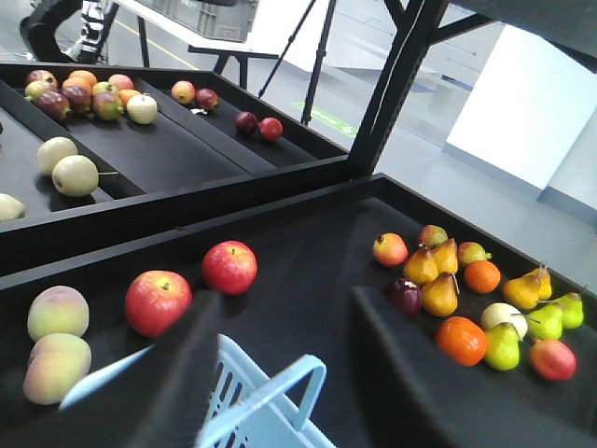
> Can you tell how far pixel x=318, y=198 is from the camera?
Depth: 113.7 cm.
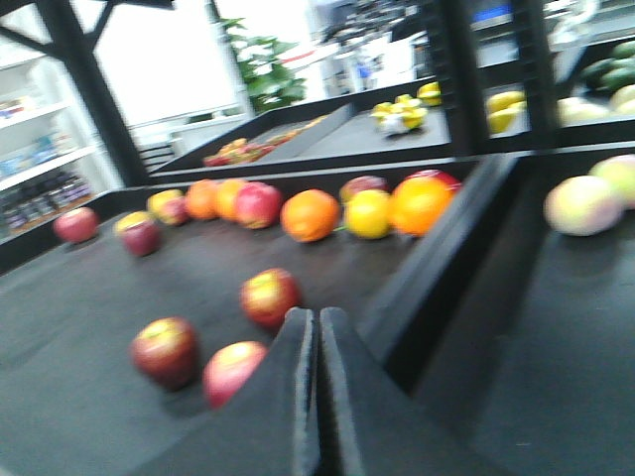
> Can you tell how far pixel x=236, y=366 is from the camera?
Depth: 48.8 cm.
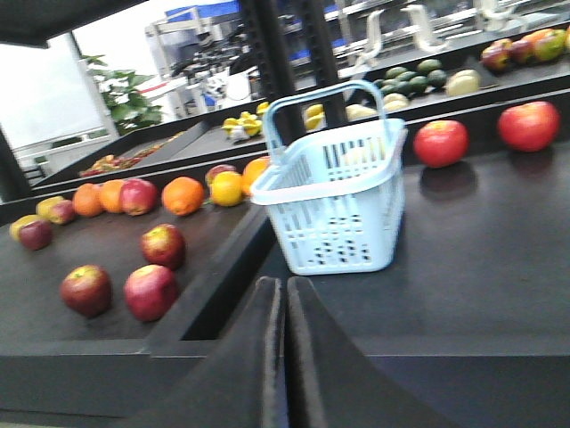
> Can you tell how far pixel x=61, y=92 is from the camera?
Depth: 208.3 cm.
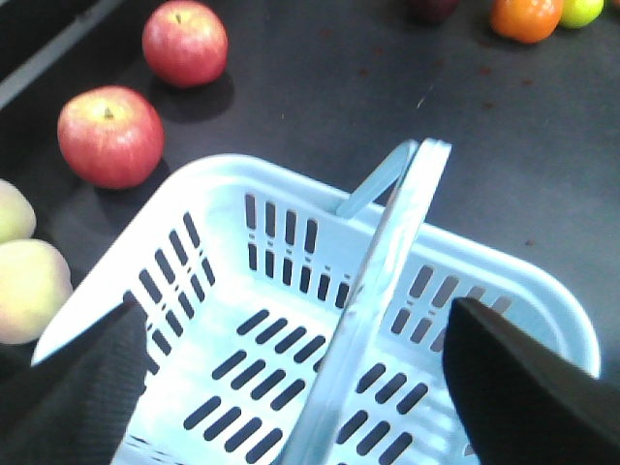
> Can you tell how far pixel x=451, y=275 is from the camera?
Depth: 29.1 cm.
